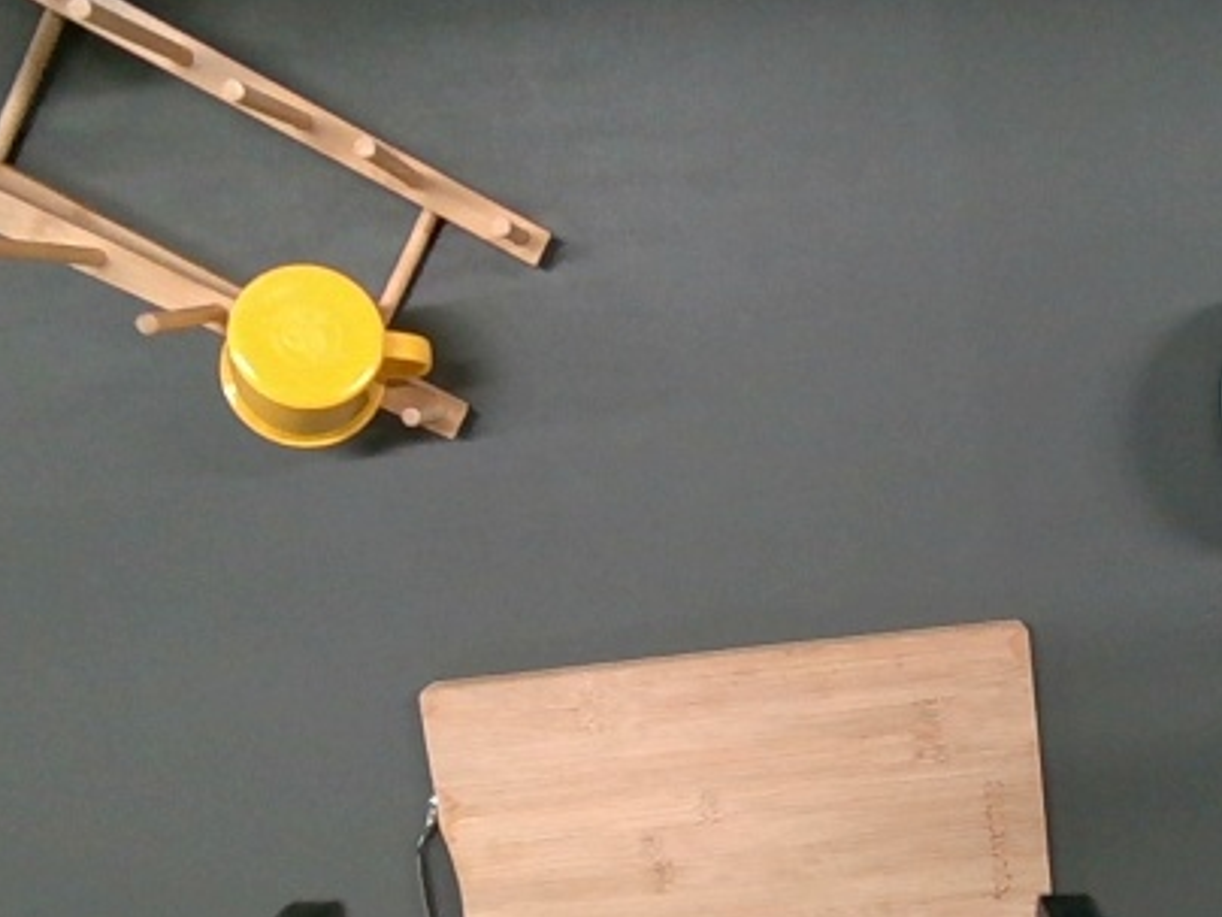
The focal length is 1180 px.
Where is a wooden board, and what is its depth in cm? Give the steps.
Pixel: (751, 857)
Edges: (462, 889), (1045, 828)
Size in pixels = √((1045 − 462)² + (889 − 828)²) = 586 px
Real size ≈ 32.6 cm
Depth = focal length × real size / size in pixels = 1180 × 32.6 / 586 = 65.6 cm
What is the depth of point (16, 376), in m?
0.635
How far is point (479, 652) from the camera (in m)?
0.648
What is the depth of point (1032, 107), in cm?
60.4
